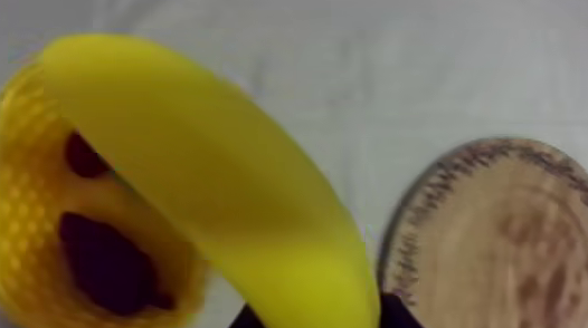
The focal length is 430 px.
* **the point at (9, 57) depth (from camera):** 43 cm.
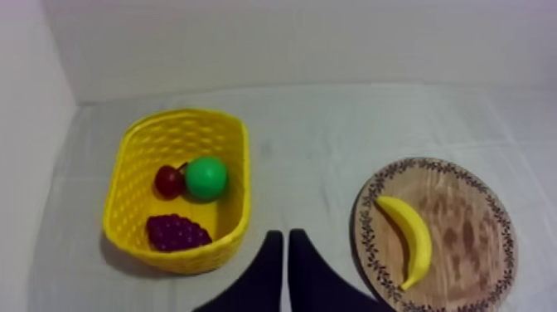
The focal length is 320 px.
* **the point at (433, 264) depth (from camera):** 43 cm.
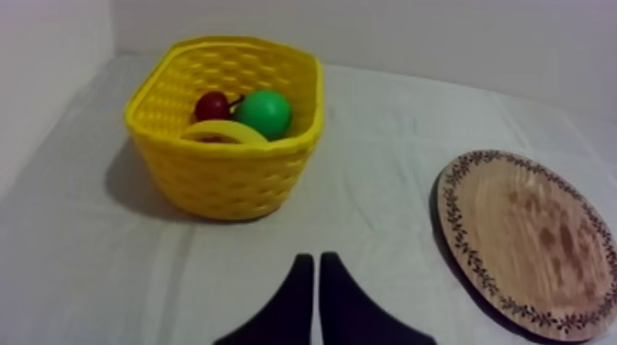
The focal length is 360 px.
* **the point at (594, 44) depth (from camera):** 56 cm.
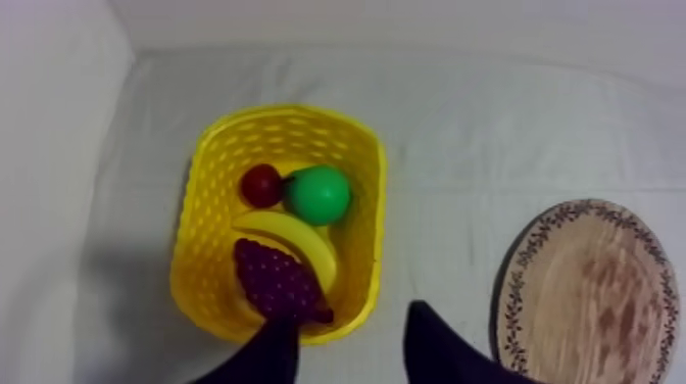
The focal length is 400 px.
* **the point at (280, 50) depth (from camera):** 56 cm.
